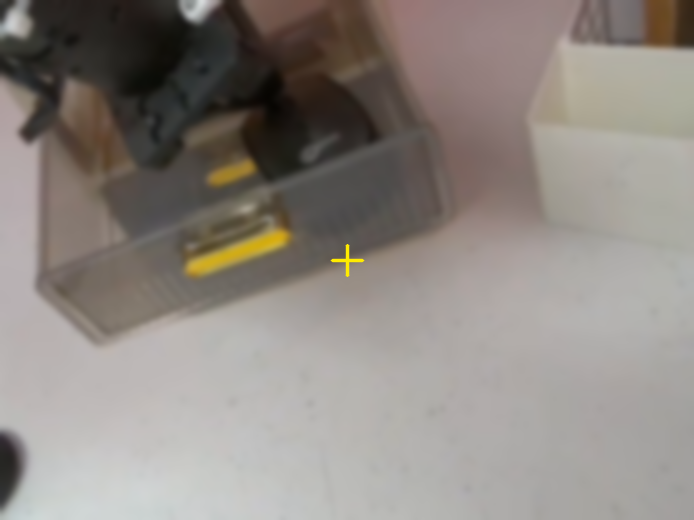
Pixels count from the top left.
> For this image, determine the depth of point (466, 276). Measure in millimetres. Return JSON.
{"answer_mm": 515}
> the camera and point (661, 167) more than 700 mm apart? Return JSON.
{"answer": false}
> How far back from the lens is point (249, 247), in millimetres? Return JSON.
{"answer_mm": 341}
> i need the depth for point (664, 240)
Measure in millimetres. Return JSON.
{"answer_mm": 497}
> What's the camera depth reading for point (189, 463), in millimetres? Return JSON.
{"answer_mm": 484}
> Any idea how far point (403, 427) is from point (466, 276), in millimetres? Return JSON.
{"answer_mm": 107}
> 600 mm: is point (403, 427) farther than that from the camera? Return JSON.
{"answer": false}
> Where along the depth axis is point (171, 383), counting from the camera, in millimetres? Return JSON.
{"answer_mm": 519}
